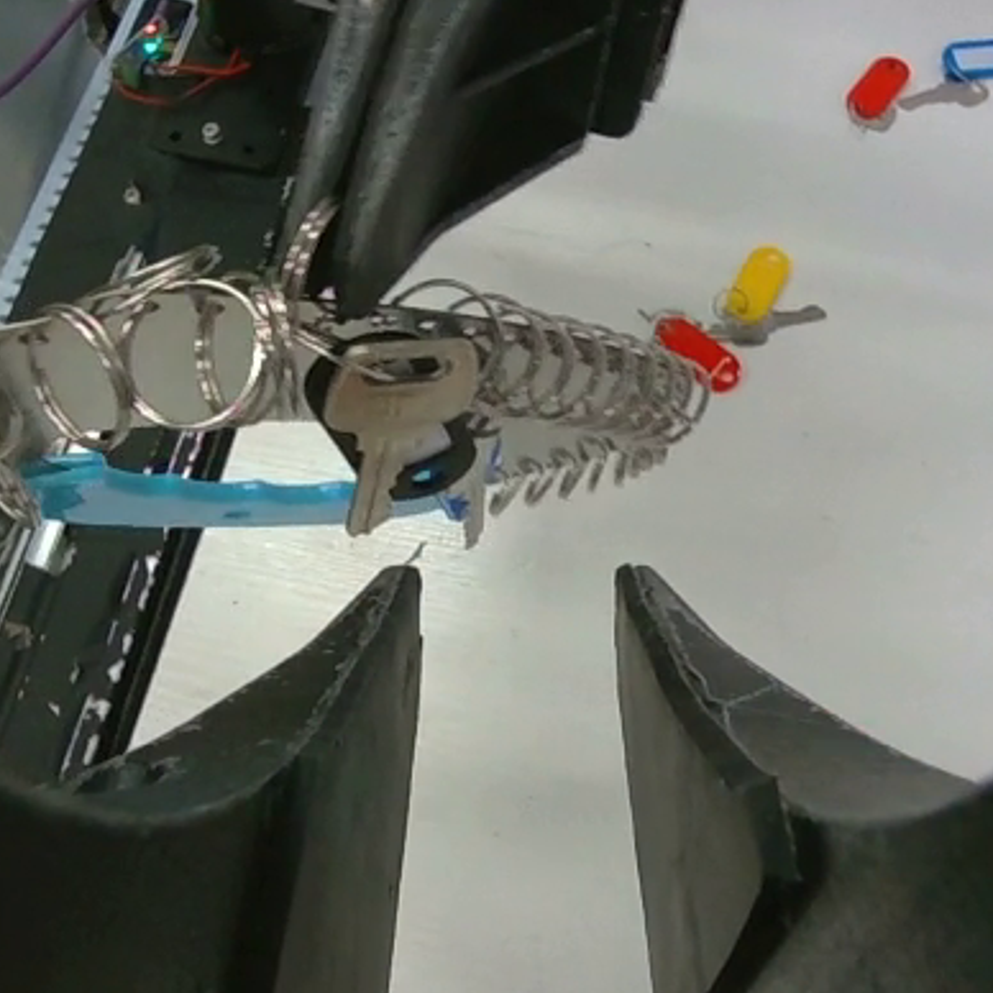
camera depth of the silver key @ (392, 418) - 0.161 meters
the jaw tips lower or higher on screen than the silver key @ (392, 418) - lower
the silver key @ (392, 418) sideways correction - left: 0.020 meters
